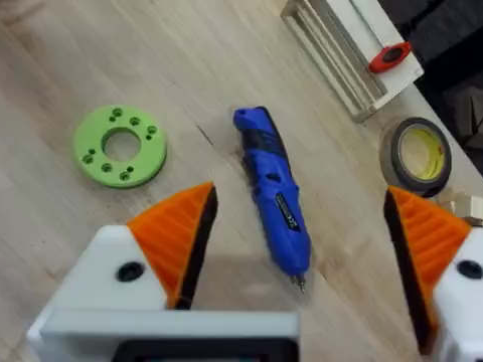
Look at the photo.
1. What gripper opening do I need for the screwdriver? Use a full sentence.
Width-wise, the screwdriver comes in at 5.3 centimeters.
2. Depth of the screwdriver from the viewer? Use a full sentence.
Relative to the camera, the screwdriver sits at a depth of 41.5 centimeters.
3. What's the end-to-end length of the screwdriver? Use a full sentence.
From one end to the other, the screwdriver is roughly 22.6 centimeters.
